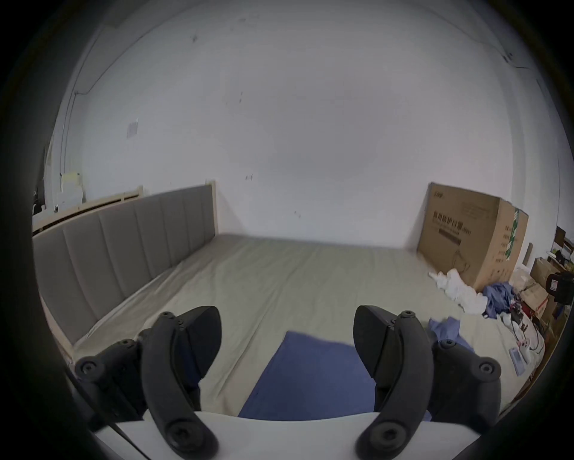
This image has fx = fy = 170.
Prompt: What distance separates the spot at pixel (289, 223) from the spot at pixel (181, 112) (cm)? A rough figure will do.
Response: About 125 cm.

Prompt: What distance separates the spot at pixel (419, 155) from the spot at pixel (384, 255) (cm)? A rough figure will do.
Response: About 72 cm.

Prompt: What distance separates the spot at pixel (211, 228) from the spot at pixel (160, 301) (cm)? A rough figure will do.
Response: About 68 cm.

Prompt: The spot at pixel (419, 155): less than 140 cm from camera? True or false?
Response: True.

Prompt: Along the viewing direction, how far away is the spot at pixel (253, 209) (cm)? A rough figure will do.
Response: About 114 cm.

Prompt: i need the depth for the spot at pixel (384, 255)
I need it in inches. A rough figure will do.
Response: It's roughly 37 in from the lens.

